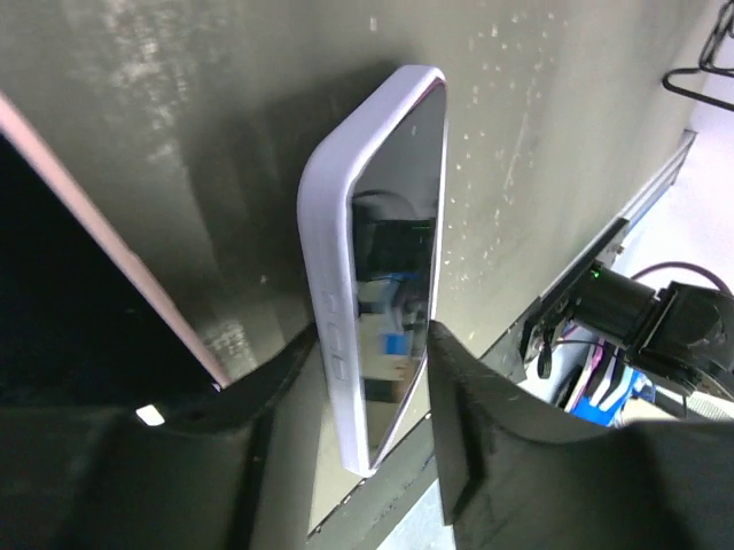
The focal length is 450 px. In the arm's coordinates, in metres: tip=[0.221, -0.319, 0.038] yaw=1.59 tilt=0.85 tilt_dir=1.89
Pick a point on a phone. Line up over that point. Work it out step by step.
Phone: at (371, 194)
Going straight down, the gripper lands at: (326, 301)
Offset right in the picture ≈ -0.010 m (measured in the arm's xy plane; from this camera angle, the point appears right of the landing spot)
Offset up in the picture ≈ 0.057 m
Picture right, in the arm's axes = (cos(yaw), sin(yaw)) = (cos(1.59), sin(1.59)) = (-0.019, 1.000)
Picture up, in the arm's axes = (-sin(yaw), cos(yaw)) = (-1.000, -0.019)
Move = offset right × picture right + offset up × picture up = -0.010 × (-0.019, 1.000) + 0.057 × (-1.000, -0.019) = (-0.057, -0.011) m
New position = tip + move = (0.221, -0.319) + (-0.057, -0.011) = (0.164, -0.330) m
Distance to move = √((-0.057)² + (-0.011)²) = 0.058 m
Lined up before moving (within 0.02 m)? 0.058 ≥ 0.02, so no
